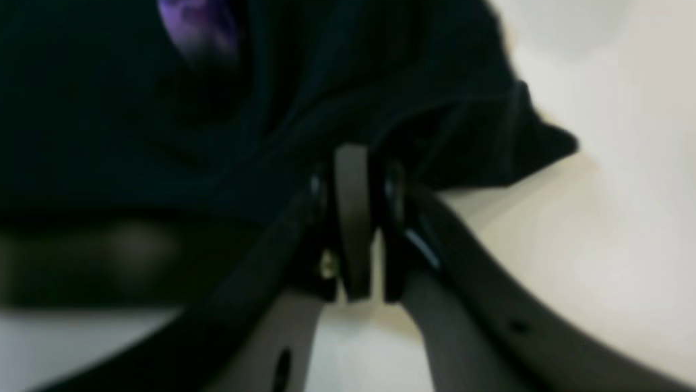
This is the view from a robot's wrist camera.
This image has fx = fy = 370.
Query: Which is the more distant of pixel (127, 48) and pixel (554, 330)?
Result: pixel (127, 48)
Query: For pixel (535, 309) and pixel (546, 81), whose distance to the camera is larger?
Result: pixel (546, 81)
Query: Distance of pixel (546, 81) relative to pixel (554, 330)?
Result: 20.9 centimeters
